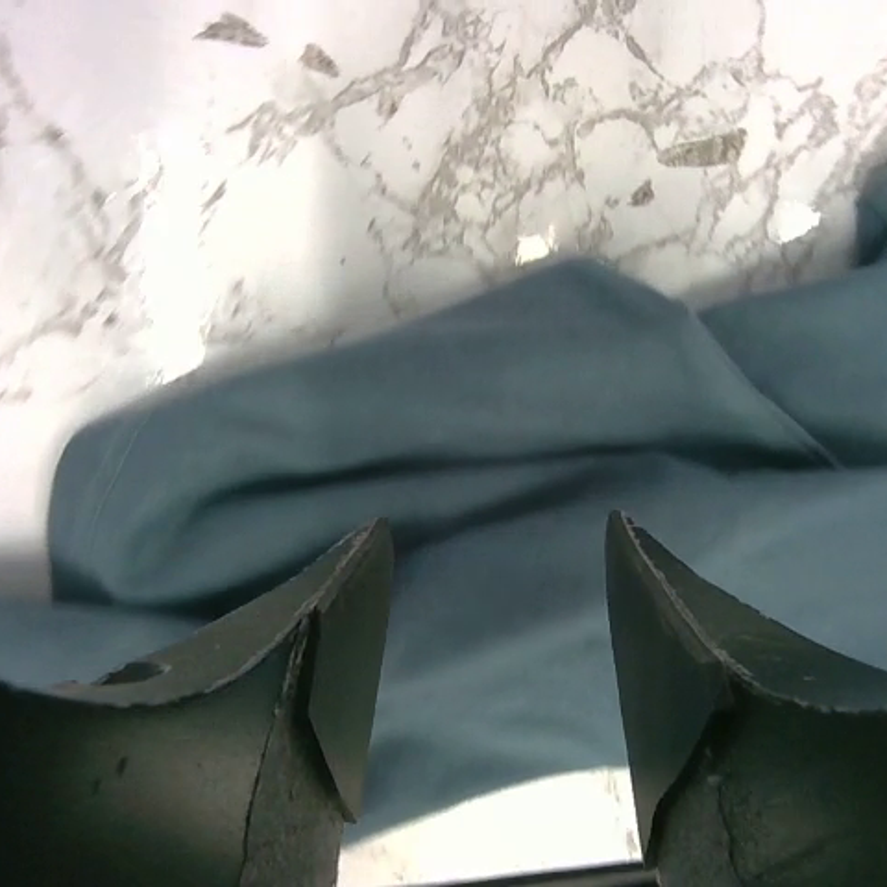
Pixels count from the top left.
Say whether the cloth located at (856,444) is less than 84 millimetres from the pincer tips. Answer yes or no. Answer: no
